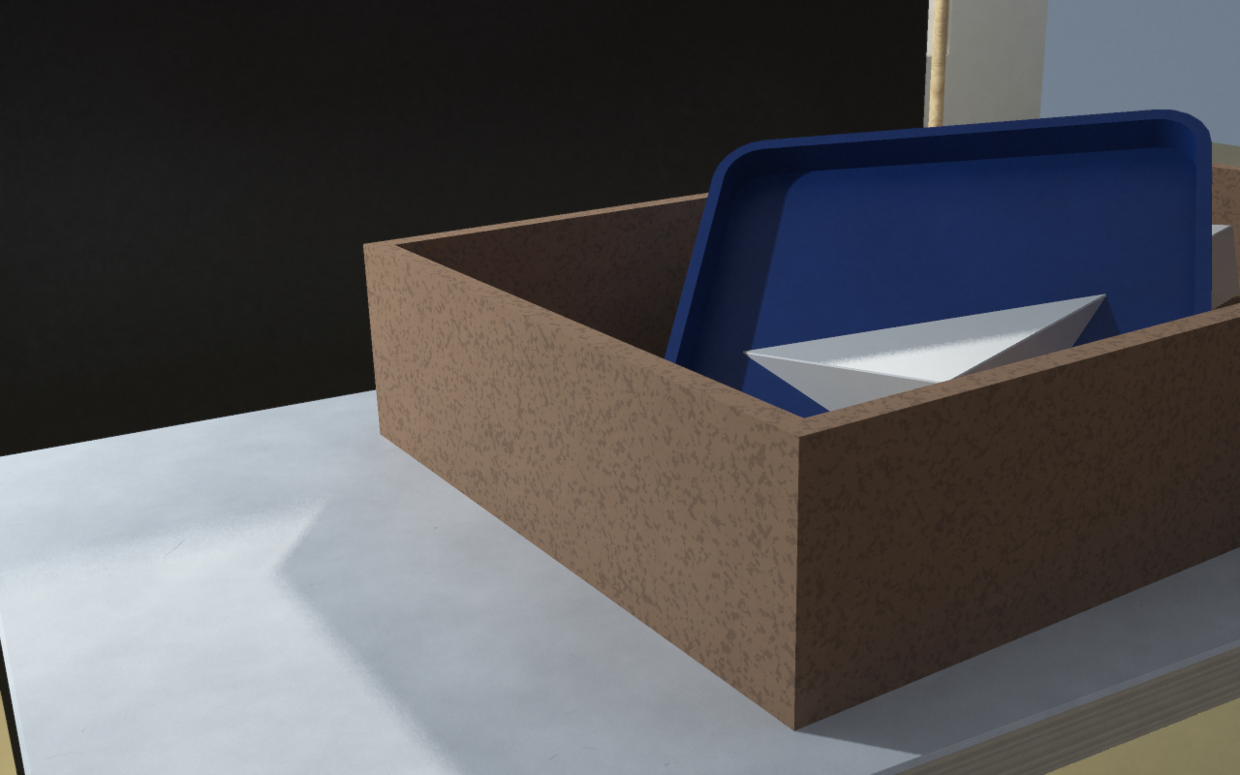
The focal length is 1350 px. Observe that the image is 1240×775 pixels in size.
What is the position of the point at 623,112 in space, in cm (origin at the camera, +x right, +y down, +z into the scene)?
(0.3, -25.1, 123.5)

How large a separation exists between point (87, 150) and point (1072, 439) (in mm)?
785

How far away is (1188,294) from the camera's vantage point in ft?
2.37

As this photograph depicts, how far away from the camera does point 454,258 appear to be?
0.82m

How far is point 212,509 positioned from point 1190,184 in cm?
57.4

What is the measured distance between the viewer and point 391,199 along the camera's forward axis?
115.5 cm

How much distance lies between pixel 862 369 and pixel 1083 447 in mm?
173

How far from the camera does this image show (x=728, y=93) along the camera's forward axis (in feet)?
4.20

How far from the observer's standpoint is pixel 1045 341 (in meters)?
0.72

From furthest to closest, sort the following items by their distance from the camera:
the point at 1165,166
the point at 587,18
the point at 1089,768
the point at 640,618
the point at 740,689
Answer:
the point at 1089,768 → the point at 587,18 → the point at 1165,166 → the point at 640,618 → the point at 740,689

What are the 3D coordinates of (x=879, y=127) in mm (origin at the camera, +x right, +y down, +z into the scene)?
(264, -265, 1374)

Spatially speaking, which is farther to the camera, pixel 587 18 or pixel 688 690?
pixel 587 18

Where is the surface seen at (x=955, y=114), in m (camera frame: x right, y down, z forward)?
(1.392, -1.131, 5.596)

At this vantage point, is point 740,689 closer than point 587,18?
Yes

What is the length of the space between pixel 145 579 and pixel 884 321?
0.42 m

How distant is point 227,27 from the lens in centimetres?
105.5

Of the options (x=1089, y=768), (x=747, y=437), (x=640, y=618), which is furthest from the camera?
(x=1089, y=768)

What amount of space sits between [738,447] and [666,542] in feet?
0.25

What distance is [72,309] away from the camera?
41.65 inches

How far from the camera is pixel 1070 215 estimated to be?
2.562 feet

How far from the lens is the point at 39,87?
100.4 centimetres

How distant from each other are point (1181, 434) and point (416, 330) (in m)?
0.40
